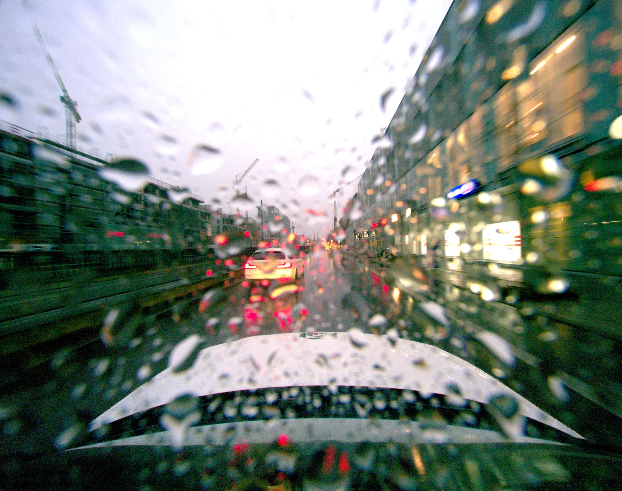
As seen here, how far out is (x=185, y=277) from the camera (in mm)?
6801

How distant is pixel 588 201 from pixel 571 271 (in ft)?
8.41

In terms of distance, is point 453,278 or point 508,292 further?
point 453,278

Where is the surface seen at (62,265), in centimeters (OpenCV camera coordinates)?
(-399, 34, 367)

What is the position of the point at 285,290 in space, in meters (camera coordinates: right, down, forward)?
(-0.95, 1.47, 7.39)

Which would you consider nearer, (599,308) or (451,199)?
(599,308)

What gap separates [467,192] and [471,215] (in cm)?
148

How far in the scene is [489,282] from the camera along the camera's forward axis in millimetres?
6803

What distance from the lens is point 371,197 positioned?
45.9 m

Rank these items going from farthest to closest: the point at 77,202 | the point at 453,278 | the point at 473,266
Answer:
the point at 77,202, the point at 473,266, the point at 453,278

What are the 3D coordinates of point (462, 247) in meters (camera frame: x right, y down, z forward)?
(24.05, 0.57, 38.06)

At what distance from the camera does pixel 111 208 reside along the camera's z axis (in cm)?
5133

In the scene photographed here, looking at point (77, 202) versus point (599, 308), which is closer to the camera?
point (599, 308)

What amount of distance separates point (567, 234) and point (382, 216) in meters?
15.6

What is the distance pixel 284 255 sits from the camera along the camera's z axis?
7.63 meters

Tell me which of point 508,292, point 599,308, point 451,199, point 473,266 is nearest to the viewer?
point 599,308

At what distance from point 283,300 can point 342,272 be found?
66.5 metres

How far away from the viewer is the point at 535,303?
5.73m

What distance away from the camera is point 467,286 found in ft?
26.8

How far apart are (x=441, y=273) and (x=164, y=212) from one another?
18.4m

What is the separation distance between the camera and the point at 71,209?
43.6m

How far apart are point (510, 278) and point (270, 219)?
7.71 metres

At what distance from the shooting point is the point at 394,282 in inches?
370
